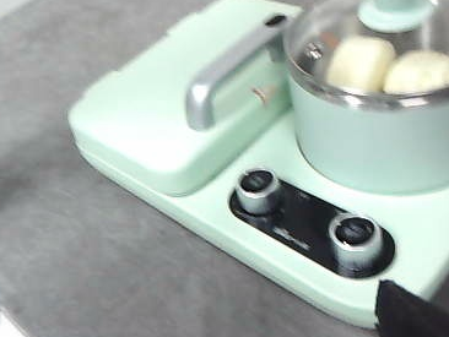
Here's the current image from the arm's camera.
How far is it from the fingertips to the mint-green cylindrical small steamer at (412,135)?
0.290 metres
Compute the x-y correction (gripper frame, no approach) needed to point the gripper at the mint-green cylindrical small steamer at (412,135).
0.149 metres right and 0.041 metres down
